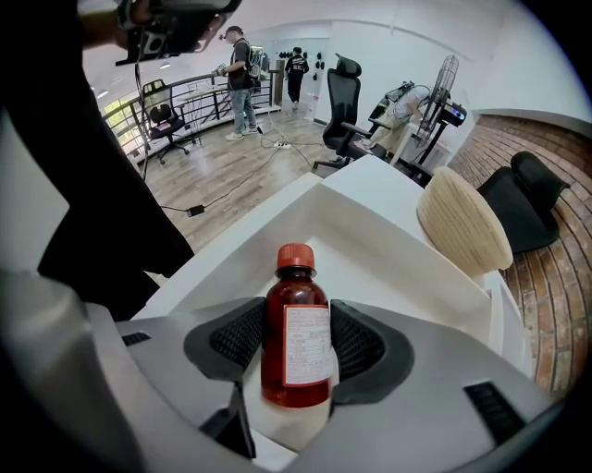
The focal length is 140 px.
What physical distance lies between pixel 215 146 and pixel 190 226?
4.676ft

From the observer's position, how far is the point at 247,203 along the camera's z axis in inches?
45.60

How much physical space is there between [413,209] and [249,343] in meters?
0.319

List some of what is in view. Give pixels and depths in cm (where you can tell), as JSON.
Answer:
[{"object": "bottle", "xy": [297, 309], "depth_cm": 8.1}, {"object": "box", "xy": [369, 250]}]

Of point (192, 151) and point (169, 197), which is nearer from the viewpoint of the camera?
point (169, 197)

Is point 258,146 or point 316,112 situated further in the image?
point 316,112

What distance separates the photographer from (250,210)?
3.695 ft

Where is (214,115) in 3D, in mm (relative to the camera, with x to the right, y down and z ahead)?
(-1632, -2312, 2027)

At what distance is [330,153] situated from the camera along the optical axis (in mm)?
1780

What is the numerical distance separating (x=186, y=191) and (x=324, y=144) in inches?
76.99

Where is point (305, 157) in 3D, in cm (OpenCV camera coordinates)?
(10.8, -96.5, 165.2)

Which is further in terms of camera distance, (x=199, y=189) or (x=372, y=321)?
(x=199, y=189)

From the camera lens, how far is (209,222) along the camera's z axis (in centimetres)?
102.5

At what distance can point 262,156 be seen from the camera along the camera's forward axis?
1580mm

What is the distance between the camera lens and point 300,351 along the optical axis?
0.224 feet

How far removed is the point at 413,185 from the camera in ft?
0.909

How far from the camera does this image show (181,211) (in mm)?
1051

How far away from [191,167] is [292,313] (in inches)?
79.67
